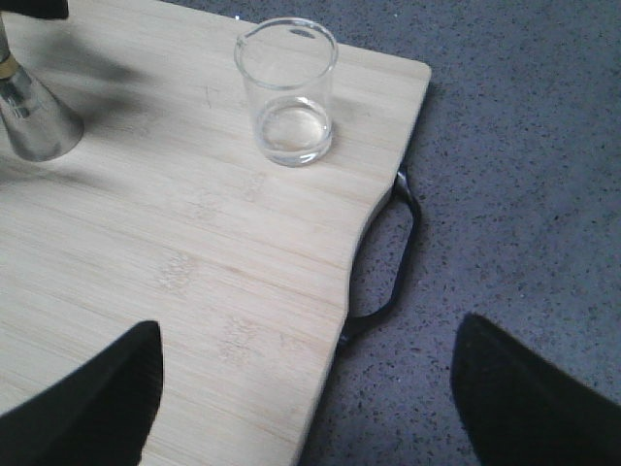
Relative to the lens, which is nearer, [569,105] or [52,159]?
[52,159]

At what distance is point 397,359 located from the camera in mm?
225

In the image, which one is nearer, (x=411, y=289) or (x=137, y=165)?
(x=411, y=289)

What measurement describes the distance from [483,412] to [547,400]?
0.017m

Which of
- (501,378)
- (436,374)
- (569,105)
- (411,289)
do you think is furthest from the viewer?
(569,105)

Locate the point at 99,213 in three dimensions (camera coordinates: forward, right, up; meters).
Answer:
(0.250, -0.112, 0.005)

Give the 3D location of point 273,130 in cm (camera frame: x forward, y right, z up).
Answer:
(25.1, -2.2, 4.9)

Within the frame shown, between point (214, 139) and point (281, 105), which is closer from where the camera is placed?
point (281, 105)

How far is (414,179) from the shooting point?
0.283 metres

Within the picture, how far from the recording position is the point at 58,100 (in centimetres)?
26.9

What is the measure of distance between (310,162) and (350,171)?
0.077 ft

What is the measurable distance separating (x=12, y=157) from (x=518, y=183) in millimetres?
291

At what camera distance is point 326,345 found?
211 mm

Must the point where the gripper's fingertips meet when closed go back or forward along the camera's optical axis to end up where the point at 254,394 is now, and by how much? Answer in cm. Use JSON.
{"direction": "forward", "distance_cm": 8.4}

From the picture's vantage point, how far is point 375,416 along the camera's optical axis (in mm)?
212

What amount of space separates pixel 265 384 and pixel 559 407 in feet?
0.478

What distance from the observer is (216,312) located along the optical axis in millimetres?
220

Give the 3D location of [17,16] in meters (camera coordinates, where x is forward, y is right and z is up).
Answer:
(0.333, -0.207, 0.144)

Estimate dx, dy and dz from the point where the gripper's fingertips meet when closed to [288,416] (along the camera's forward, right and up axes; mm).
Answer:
(79, -11, -48)

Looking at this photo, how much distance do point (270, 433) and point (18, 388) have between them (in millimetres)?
109

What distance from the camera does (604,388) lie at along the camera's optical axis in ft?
0.717

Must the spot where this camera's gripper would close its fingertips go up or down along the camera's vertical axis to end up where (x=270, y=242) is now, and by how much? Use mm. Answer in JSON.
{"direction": "up", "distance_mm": 22}

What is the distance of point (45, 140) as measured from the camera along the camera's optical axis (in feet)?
0.863

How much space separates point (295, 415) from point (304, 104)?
14.4 centimetres

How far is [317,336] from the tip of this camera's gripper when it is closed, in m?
0.098

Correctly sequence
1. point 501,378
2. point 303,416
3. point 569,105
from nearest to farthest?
1. point 501,378
2. point 303,416
3. point 569,105

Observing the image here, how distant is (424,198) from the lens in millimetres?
275
